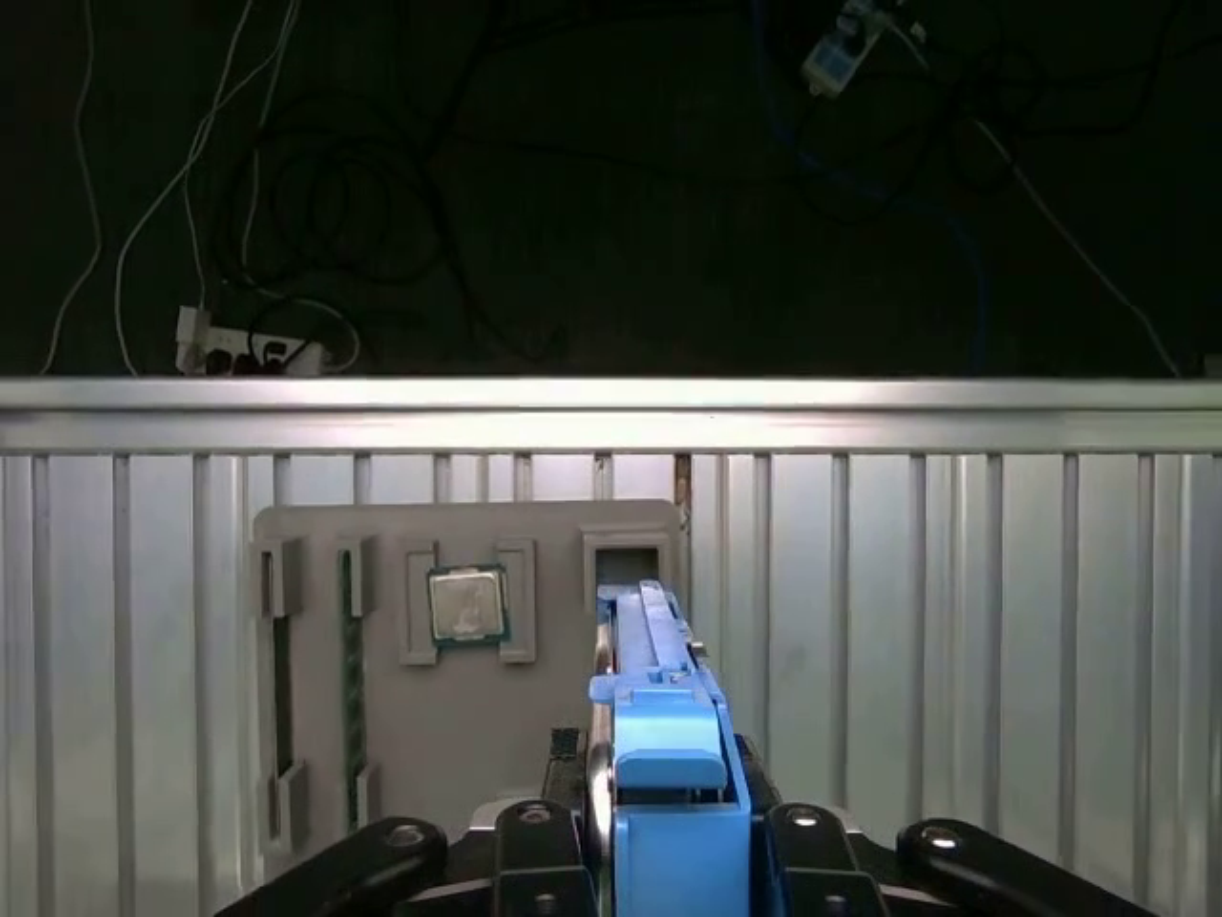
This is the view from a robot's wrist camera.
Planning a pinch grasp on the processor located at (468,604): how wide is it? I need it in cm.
4 cm
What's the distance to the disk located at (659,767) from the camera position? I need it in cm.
12 cm
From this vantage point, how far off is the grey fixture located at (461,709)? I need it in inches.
15 in
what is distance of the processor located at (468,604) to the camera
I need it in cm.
36 cm
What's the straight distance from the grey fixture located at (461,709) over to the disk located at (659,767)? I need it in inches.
11 in
